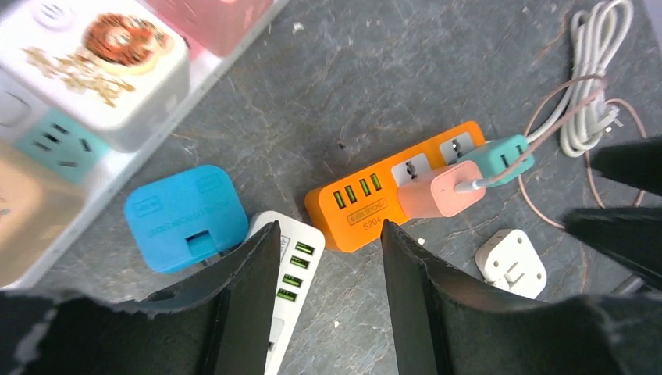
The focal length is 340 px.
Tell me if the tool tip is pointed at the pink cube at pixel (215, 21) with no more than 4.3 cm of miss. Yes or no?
no
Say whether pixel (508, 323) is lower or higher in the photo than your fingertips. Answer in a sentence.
In the photo, pixel (508, 323) appears lower than the fingertips.
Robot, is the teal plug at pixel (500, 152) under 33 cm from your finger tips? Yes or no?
yes
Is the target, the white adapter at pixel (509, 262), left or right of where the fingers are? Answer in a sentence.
To center on the white adapter at pixel (509, 262), the arm must translate right.
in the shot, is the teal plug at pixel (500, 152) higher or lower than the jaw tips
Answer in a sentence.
In the shot, the teal plug at pixel (500, 152) appears higher than the jaw tips.
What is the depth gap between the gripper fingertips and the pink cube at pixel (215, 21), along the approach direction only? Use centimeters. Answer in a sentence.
The axial distance from the jaws to the pink cube at pixel (215, 21) is 10.2 cm.
